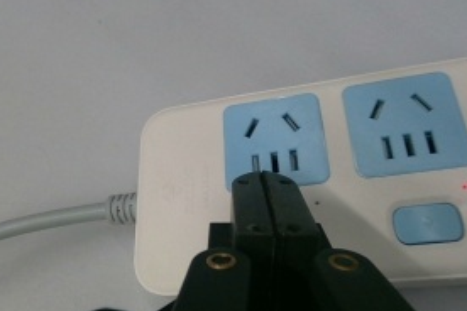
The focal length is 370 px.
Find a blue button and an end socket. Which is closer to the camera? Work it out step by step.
Blue button: at (428, 223), depth ≈ 10.4 cm
End socket: at (274, 137), depth ≈ 12.5 cm
Compare the depths: 10.4 < 12.5
Answer: blue button
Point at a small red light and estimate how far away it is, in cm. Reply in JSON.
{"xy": [466, 186], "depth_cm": 10.5}
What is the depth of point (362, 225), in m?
0.108
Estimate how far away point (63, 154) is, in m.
0.182
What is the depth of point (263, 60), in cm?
17.2
